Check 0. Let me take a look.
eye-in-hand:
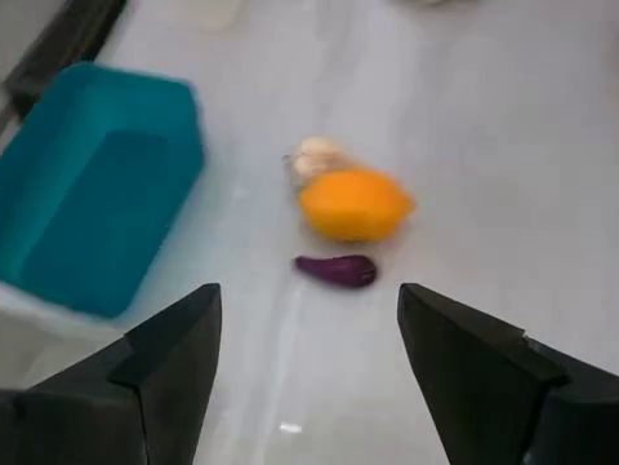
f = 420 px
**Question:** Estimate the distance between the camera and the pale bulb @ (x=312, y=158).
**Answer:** Approximately 12.0 inches.

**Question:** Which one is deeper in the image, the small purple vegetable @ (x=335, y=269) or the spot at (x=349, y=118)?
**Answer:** The spot at (x=349, y=118).

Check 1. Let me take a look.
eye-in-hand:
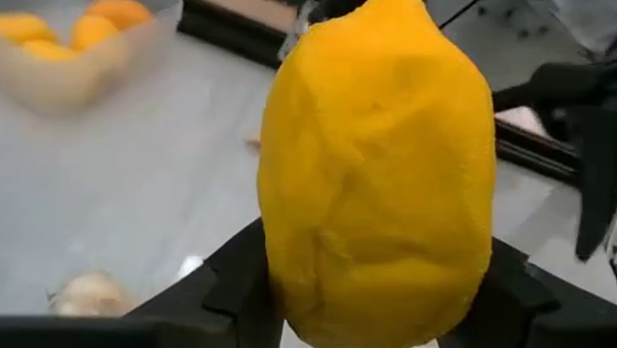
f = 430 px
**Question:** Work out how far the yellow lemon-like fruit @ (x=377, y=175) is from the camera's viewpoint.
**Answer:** Approximately 2.6 inches.

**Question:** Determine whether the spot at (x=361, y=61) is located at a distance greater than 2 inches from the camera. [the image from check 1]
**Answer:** Yes.

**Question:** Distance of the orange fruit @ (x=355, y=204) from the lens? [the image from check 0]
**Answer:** Approximately 10.9 inches.

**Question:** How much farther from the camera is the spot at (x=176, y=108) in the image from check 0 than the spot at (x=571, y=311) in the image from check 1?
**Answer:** 10.5 inches.

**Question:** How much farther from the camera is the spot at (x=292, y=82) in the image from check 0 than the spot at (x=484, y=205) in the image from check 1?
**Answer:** 12.7 inches.

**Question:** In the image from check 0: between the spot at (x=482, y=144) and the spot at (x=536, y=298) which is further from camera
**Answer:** The spot at (x=482, y=144).

